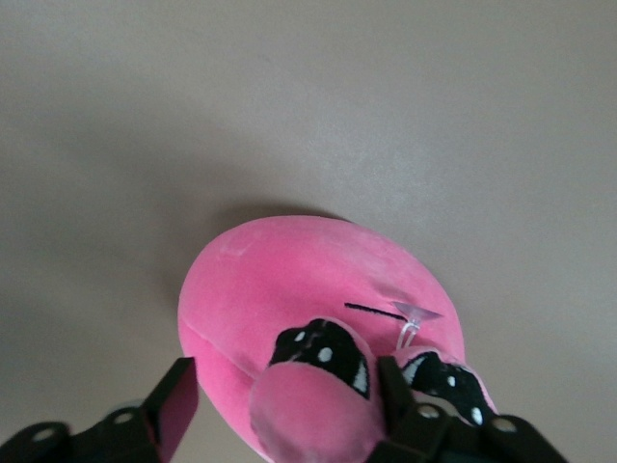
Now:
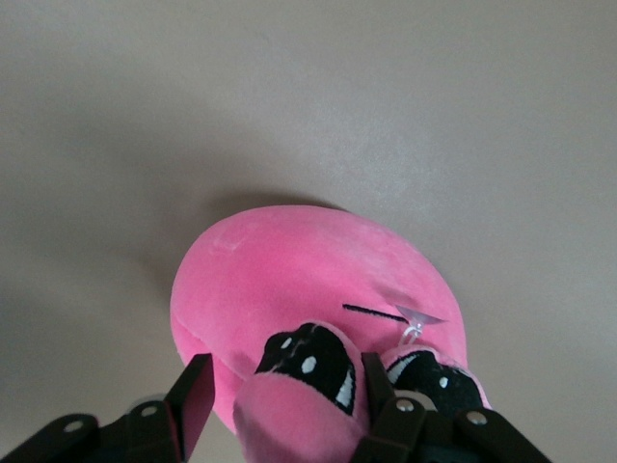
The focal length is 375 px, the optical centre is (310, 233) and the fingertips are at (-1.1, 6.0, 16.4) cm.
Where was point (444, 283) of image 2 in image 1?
[441, 287]
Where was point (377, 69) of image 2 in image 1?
[374, 89]
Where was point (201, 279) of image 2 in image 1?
[209, 283]
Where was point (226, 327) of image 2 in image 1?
[233, 327]
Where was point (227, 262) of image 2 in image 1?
[233, 267]
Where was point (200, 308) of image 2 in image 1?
[208, 310]
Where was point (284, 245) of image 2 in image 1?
[289, 249]
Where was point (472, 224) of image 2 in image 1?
[468, 235]
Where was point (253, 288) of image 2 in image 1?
[259, 290]
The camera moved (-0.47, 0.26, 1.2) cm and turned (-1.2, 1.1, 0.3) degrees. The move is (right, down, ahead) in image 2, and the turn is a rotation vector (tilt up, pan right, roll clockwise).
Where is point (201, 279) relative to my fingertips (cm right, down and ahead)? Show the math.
In image 1: (209, 283)
Lens distortion: small
Corrected for the turn = (209, 283) rotated by (1.2, -1.1, -0.3) degrees = (202, 276)
Shift in y = 276 - 279 = -3 px, too small to triangulate
Estimated depth: about 22.7 cm
Right of the camera = (x - centre x) * depth / focal length = (201 - 310) * 22.7 / 375 = -6.6 cm
Down from the camera = (y - centre y) * depth / focal length = (279 - 233) * 22.7 / 375 = 2.8 cm
From the fingertips = (right, down, depth) - fingertips = (-6.6, 2.8, 22.7) - (-1.1, 6.0, 16.4) = (-5.5, -3.2, 6.3) cm
If I closed now, would that point be between the fingertips? no
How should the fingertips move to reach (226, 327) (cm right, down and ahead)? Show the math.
In image 1: (233, 327)
Lens distortion: small
Corrected for the turn = (233, 327) rotated by (1.2, -1.1, -0.3) degrees = (226, 319)
Shift in y = 319 - 327 = -8 px, too small to triangulate
Estimated depth: about 20.8 cm
Right of the camera = (x - centre x) * depth / focal length = (226 - 310) * 20.8 / 375 = -4.7 cm
Down from the camera = (y - centre y) * depth / focal length = (327 - 233) * 20.8 / 375 = 5.2 cm
From the fingertips = (right, down, depth) - fingertips = (-4.7, 5.2, 20.8) - (-1.1, 6.0, 16.4) = (-3.6, -0.8, 4.4) cm
If I closed now, would that point be between the fingertips? no
